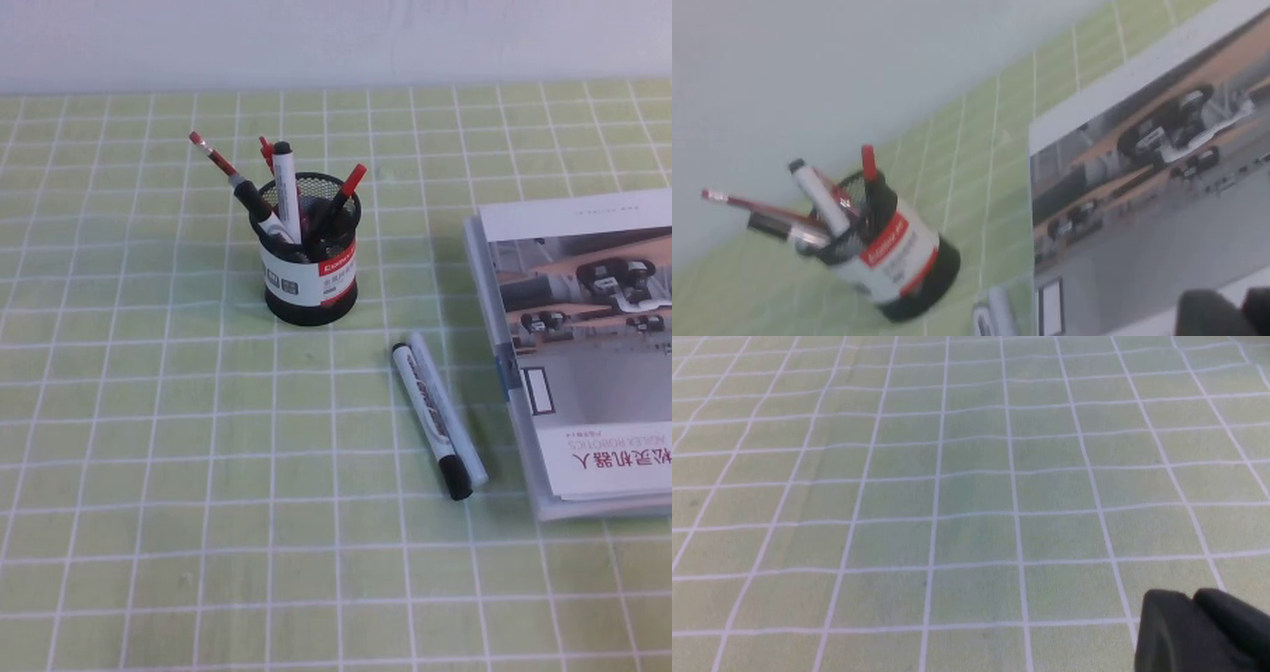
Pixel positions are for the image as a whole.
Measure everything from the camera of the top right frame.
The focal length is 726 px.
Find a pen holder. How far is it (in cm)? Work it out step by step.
Location: (901, 260)
Endpoints: (855, 288), (912, 211)
Apparent span = sqrt((912 - 855)^2 + (288 - 211)^2) = 96 px
Actual span: about 7.5 cm
Depth = focal length * actual span / apparent span = 726 * 7.5 / 96 = 56.7 cm
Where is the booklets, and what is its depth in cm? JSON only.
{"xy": [1177, 194], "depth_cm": 37.2}
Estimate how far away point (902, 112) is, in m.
0.846
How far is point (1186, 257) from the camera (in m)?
0.339
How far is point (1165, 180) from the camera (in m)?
0.386
